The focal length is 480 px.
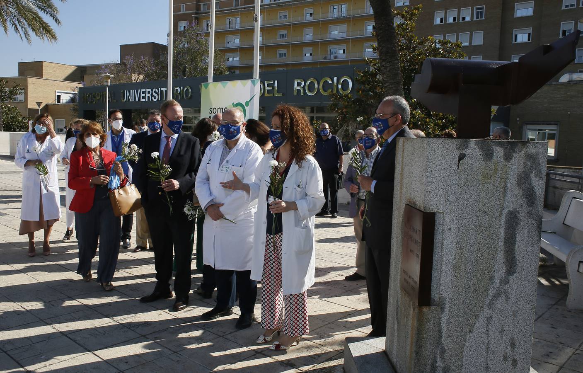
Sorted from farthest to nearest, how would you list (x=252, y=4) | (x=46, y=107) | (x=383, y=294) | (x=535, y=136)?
(x=252, y=4) → (x=46, y=107) → (x=535, y=136) → (x=383, y=294)

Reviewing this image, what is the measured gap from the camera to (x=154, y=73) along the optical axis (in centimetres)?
5000

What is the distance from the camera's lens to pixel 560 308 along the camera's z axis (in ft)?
18.0

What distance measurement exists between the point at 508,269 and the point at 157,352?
2.97m

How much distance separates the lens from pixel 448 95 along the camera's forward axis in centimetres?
320

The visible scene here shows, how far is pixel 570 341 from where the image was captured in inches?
179

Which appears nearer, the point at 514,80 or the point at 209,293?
the point at 514,80

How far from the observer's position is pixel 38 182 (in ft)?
24.6

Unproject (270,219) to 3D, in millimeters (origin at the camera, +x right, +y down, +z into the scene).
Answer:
(-193, 298, 4375)

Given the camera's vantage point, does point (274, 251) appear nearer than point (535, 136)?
Yes

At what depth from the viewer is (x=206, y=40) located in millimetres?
52406

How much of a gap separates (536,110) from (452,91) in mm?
39914

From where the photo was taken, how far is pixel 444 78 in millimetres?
3062

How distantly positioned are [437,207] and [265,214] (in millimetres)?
1866

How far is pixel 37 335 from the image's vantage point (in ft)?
14.8

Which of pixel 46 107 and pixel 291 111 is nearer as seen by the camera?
pixel 291 111

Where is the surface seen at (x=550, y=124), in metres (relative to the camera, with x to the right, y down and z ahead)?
(20.56, -4.92, 37.97)

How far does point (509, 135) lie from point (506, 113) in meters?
34.9

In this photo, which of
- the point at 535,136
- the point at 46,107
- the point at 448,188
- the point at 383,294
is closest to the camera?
the point at 448,188

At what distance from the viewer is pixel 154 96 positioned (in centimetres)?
3238

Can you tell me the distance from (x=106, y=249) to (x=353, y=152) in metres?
3.21

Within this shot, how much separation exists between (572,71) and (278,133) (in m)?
49.8

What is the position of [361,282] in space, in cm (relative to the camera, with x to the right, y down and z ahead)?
(94, 129, 638)
